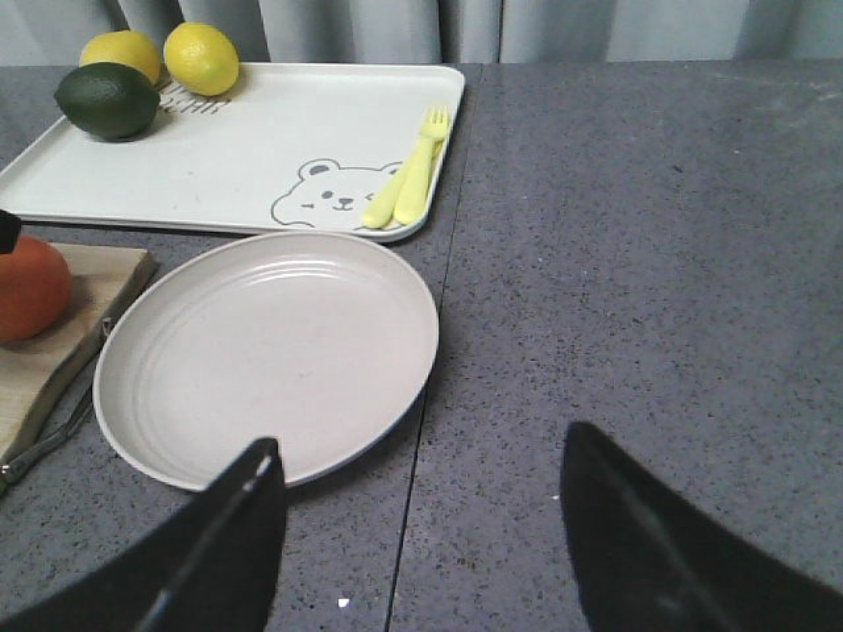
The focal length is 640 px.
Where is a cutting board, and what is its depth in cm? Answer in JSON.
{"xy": [40, 365], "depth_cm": 39.4}
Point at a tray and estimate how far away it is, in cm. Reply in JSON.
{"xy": [244, 161], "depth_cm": 56.7}
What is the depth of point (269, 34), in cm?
68.2
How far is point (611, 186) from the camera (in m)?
0.493
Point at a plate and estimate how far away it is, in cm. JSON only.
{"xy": [297, 339], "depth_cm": 40.6}
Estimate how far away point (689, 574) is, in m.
0.074
